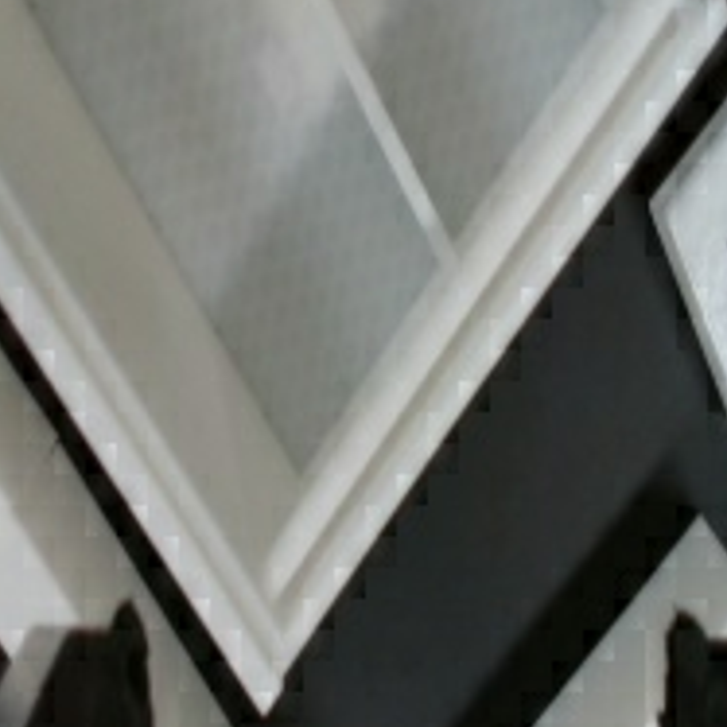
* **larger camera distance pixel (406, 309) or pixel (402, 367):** pixel (406, 309)
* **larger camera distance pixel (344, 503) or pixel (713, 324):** pixel (713, 324)
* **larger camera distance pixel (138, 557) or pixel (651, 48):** pixel (138, 557)
